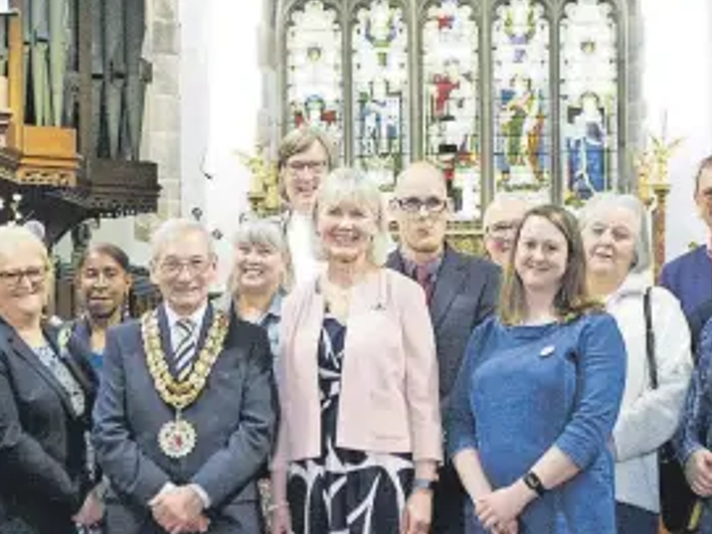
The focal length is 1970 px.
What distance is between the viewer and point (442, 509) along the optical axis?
15.7 feet

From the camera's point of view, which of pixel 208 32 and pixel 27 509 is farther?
pixel 208 32

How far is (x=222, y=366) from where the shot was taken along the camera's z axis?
4.59 metres

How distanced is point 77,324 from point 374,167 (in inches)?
514

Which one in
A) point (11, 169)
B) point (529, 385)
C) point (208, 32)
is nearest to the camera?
point (529, 385)

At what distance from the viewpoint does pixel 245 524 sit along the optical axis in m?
4.55

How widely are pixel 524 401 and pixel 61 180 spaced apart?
5.23m

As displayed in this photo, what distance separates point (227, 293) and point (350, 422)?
538 millimetres

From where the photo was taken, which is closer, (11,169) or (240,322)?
(240,322)

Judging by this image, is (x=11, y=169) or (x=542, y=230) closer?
(x=542, y=230)

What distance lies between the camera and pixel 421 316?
15.5 feet

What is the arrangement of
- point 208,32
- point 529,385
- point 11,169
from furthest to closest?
point 208,32 > point 11,169 > point 529,385

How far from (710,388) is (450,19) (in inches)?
572

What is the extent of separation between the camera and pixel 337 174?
4.72 m

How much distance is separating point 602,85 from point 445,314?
1404 cm

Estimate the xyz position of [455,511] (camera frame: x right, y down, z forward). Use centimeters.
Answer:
(24, 59, 478)

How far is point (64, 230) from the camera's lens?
11.1m

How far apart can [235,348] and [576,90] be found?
14394 millimetres

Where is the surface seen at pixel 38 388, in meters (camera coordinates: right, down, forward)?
(-0.75, 0.28, 4.60)

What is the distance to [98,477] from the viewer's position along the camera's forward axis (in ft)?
15.6

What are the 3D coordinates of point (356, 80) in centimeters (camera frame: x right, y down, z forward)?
(0, -179, 1887)

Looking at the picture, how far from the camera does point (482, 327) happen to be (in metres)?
4.66

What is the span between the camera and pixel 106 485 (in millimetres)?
4698
